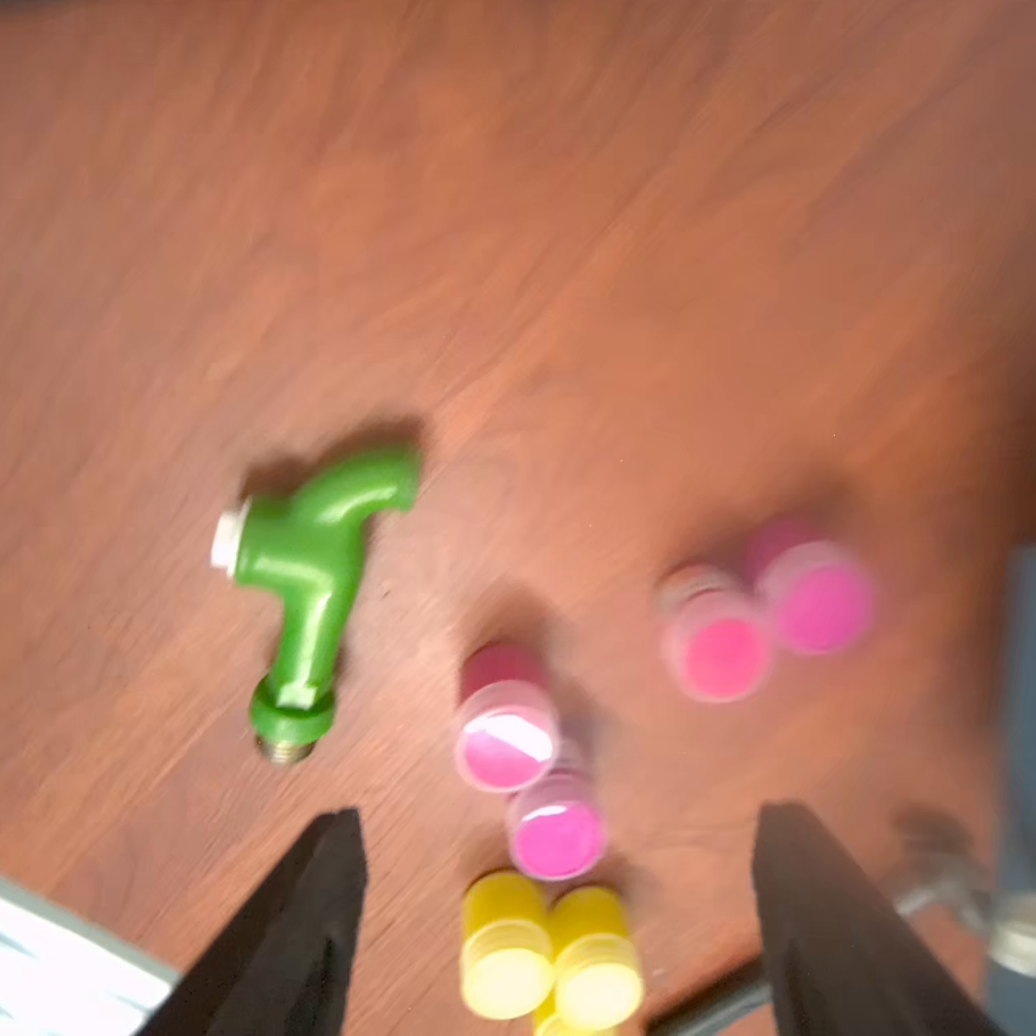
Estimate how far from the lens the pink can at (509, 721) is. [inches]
about 8.8 inches
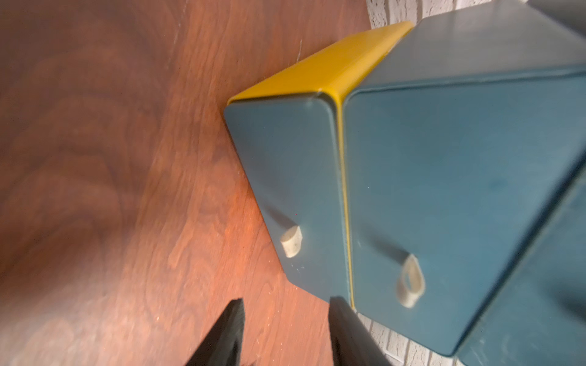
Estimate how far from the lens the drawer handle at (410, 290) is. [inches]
about 3.9 inches
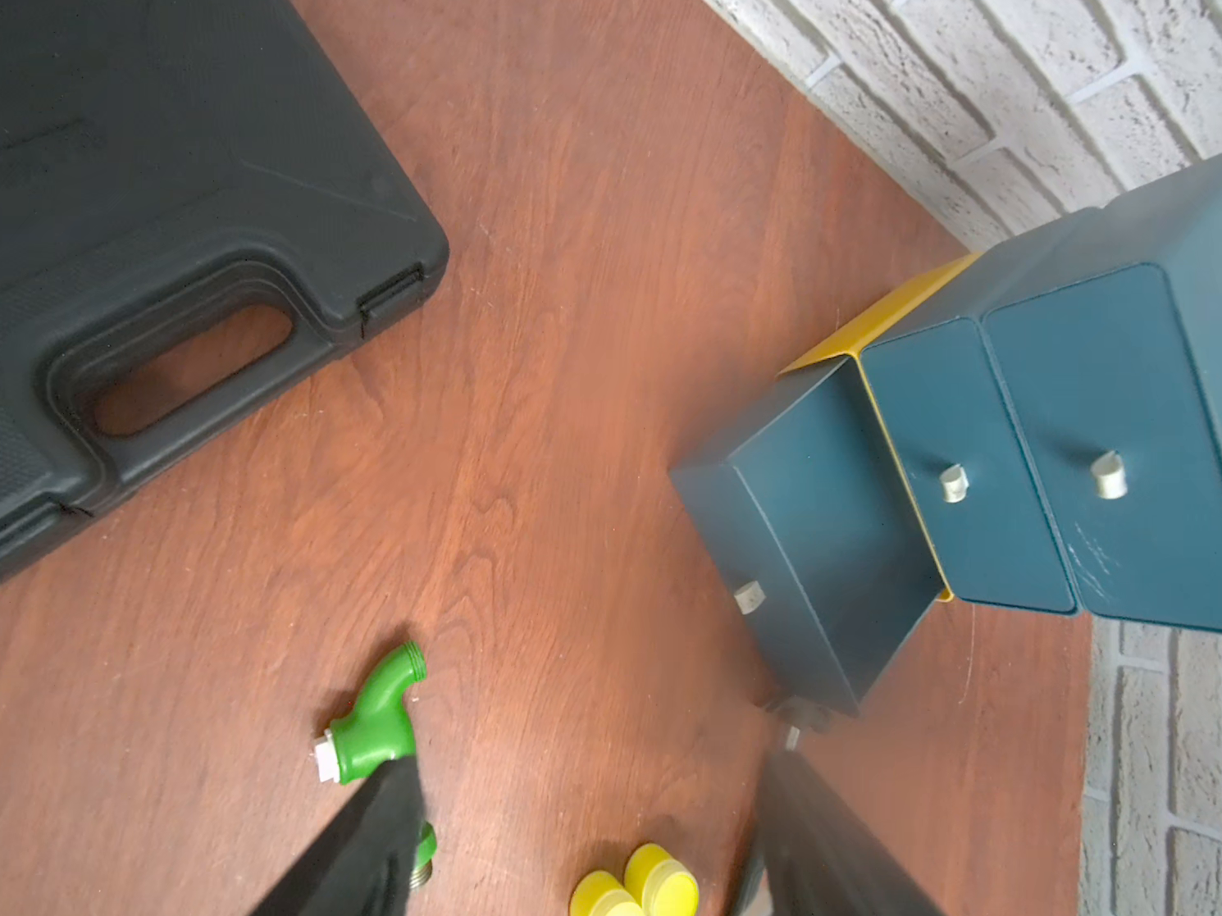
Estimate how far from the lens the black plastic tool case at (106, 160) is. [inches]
about 7.9 inches
